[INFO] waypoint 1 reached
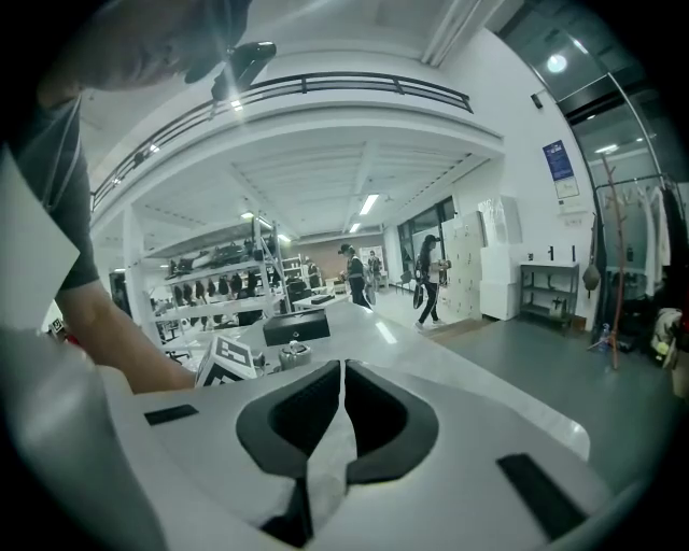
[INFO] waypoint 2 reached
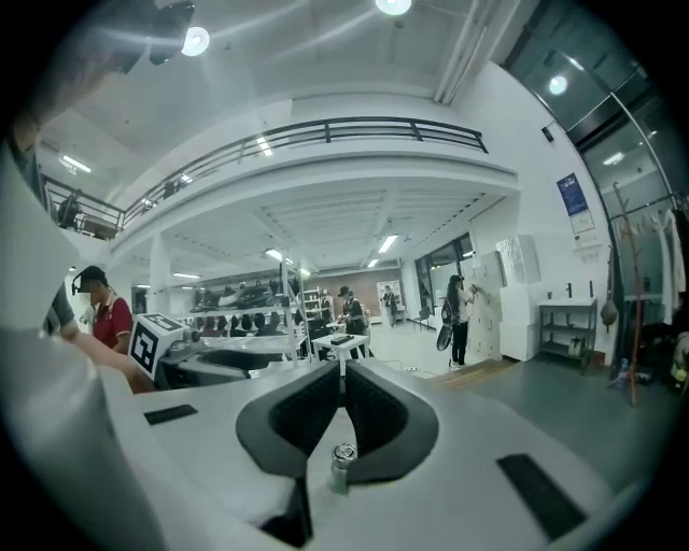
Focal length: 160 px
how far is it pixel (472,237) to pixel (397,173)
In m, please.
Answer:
2.49 meters
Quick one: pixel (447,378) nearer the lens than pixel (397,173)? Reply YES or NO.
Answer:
NO
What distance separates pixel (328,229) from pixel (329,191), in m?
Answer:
1.71 meters
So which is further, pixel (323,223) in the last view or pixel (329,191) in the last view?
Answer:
pixel (323,223) in the last view
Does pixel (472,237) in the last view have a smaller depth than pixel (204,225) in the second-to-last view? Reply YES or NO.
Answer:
YES
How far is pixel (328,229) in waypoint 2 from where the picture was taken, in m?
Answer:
3.41 meters
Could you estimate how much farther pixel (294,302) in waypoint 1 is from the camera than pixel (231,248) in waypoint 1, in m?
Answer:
1.18 meters
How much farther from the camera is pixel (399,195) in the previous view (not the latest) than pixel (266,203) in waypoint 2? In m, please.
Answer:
2.15 meters
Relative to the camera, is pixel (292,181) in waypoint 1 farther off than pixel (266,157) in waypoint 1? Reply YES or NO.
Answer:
YES
